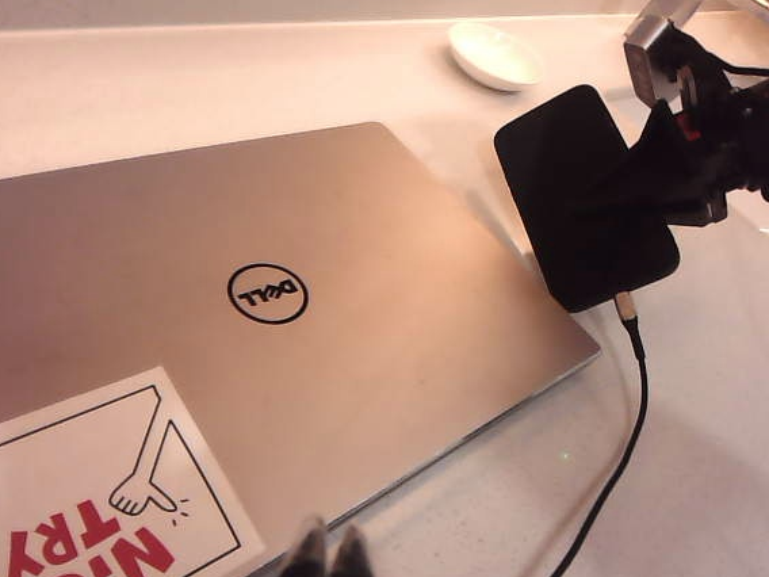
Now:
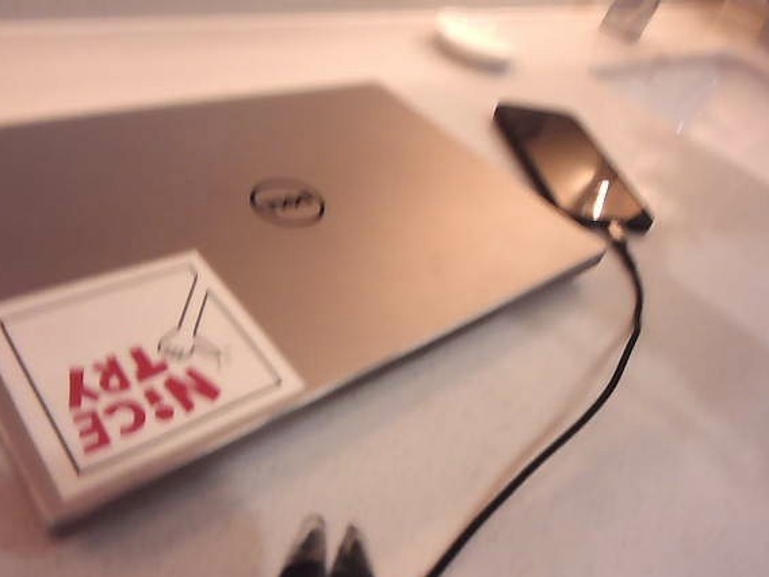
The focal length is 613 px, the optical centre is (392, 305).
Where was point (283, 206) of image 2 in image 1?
[262, 299]
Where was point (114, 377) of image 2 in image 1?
[59, 543]
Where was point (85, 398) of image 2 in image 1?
[26, 573]
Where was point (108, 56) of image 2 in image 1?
[88, 75]
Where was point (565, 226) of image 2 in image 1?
[562, 320]
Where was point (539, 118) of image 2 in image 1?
hidden
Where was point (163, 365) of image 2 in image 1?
[113, 525]
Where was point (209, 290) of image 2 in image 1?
[170, 421]
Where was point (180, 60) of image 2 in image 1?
[168, 81]
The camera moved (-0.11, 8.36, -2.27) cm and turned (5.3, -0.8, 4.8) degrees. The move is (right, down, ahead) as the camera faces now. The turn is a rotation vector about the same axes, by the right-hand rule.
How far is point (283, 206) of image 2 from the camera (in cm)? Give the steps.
Same point in image 1: (262, 299)
Lens distortion: small
With the camera's turn undone = (262, 299) rotated by (-5.3, 0.8, -4.8) degrees = (273, 366)
Parallax in y = 366 − 206 = 160 px
Pixels from centre = 366 − 305 = 61 px
Depth = (focal length × move down − pixels from centre × move ahead) / parallax = (613 × 8.36 − 61 × (-2.27)) / 160 = (5124.68 − (-138.47)) / 160 = 5263.15 / 160 = 32.9 cm
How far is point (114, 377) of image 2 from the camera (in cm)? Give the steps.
Same point in image 1: (59, 543)
Lens distortion: small
With the camera's turn undone = (59, 543) rotated by (-5.3, 0.8, -4.8) degrees = (80, 637)
Parallax in y = 637 − 377 = 260 px
Pixels from centre = 637 − 305 = 332 px
Depth = (focal length × move down − pixels from centre × move ahead) / parallax = (613 × 8.36 − 332 × (-2.27)) / 260 = (5124.68 − (-753.64)) / 260 = 5878.32 / 260 = 22.6 cm
